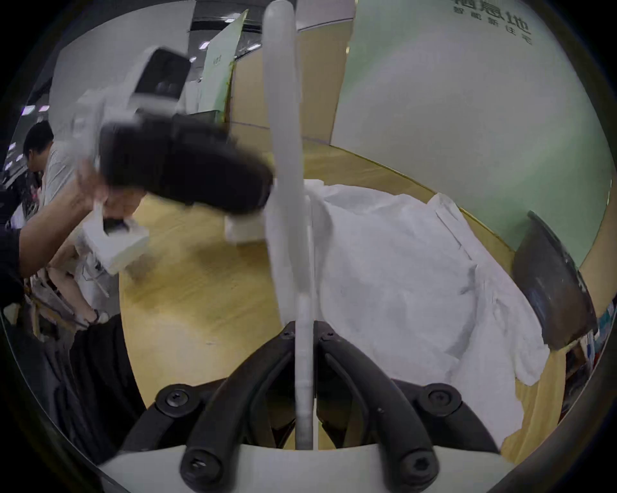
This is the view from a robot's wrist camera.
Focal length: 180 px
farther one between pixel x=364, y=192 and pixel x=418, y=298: pixel x=364, y=192
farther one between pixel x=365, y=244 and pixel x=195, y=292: pixel x=365, y=244
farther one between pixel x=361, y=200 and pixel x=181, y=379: pixel x=361, y=200
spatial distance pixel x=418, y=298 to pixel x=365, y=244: 97 millimetres
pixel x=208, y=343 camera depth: 133 millimetres
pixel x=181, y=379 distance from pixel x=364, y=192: 373 millimetres
